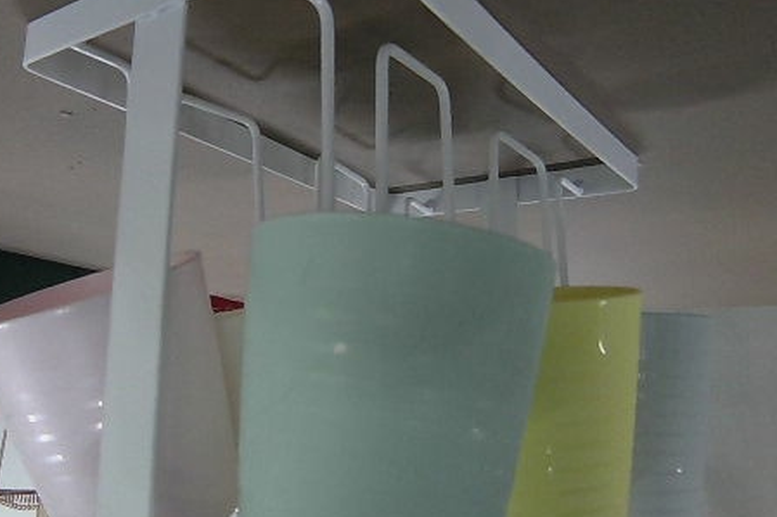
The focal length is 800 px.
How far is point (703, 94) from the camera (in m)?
0.286
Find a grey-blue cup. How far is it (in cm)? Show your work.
Location: (397, 327)
Edges: (242, 409), (519, 441)
Apparent size = √((519 - 242)² + (441 - 409)²) = 279 px
Real size ≈ 6.2 cm
Depth = focal length · real size / apparent size = 800 · 6.2 / 279 = 17.8 cm
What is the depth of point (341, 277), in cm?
16.8
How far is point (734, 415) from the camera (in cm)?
119.6
